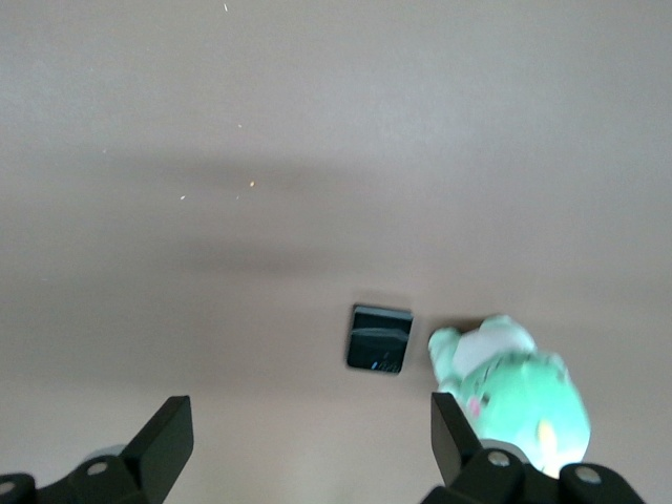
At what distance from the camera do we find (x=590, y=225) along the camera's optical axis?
0.462 metres

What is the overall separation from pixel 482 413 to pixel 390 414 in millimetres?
202

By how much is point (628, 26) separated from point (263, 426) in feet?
2.039

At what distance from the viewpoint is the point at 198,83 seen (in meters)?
0.427

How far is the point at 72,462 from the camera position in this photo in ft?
1.845

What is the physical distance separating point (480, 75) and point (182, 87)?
31.4 centimetres

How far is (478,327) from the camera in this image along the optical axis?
499 millimetres

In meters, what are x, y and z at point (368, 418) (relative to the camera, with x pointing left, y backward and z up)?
(-0.039, -0.538, -0.219)

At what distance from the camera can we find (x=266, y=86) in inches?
16.81

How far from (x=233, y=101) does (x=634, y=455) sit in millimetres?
684

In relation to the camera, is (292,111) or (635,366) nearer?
(292,111)

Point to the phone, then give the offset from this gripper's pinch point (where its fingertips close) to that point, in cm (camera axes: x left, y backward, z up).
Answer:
(378, 338), offset (-6.0, -33.1, -4.4)

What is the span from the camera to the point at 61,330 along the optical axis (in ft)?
1.667

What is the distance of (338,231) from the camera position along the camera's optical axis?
0.470 meters

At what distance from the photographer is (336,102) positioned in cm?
43.0

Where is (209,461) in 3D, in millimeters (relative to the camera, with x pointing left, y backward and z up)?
(179, -560, -289)

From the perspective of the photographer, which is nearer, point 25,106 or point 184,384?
point 25,106

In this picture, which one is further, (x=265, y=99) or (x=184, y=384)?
(x=184, y=384)
